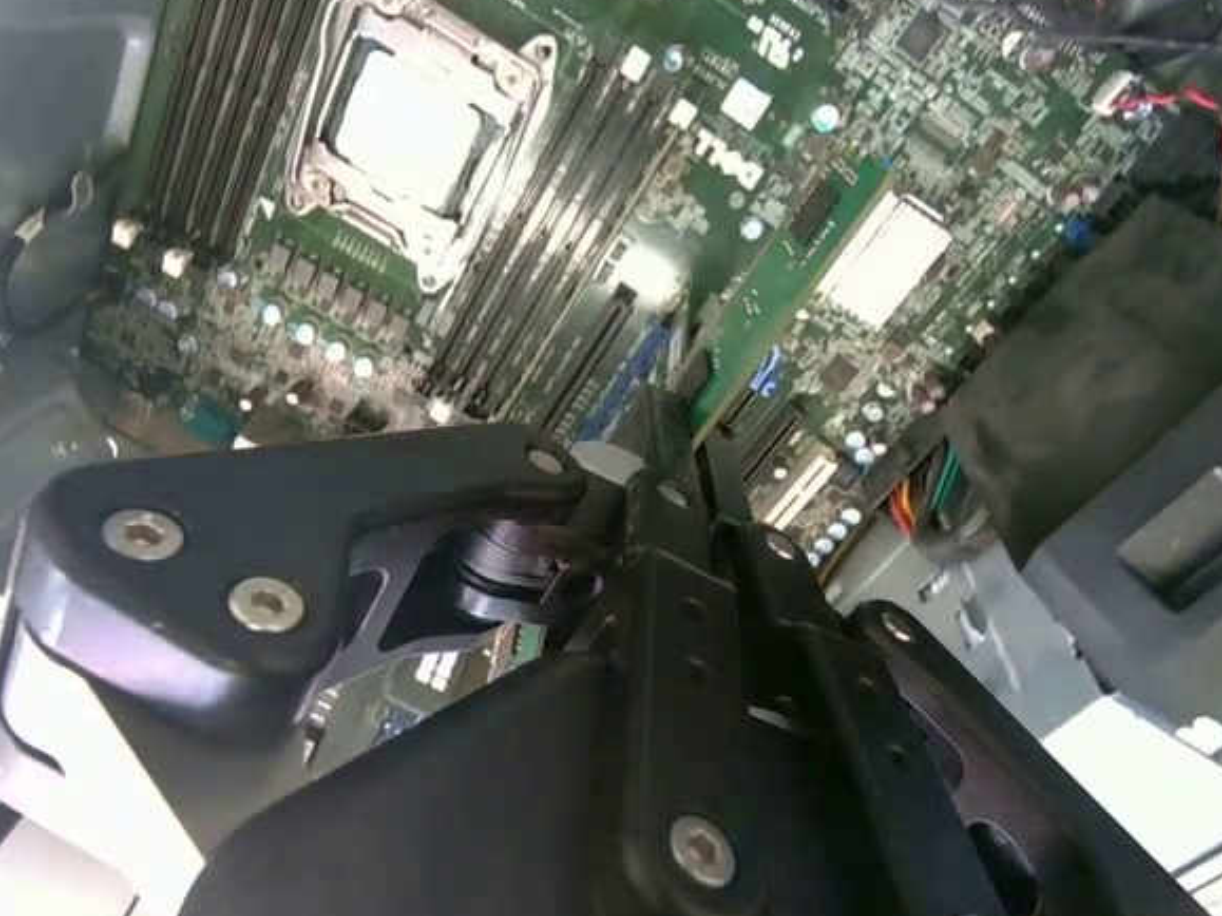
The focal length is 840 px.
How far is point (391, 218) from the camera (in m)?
0.308
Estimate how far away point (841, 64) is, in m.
0.273
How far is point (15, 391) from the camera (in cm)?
29.3
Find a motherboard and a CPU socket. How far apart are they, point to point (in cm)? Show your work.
Motherboard: at (442, 205), depth ~ 30.5 cm
CPU socket: at (418, 127), depth ~ 28.9 cm
Gap in the image plane ~ 2.3 cm
Depth gap = 30.5 - 28.9 = 1.6 cm
Total distance = sqrt(gap in the image plane**2 + depth gap**2) = sqrt(2.3**2 + 1.6**2) = 2.8 cm
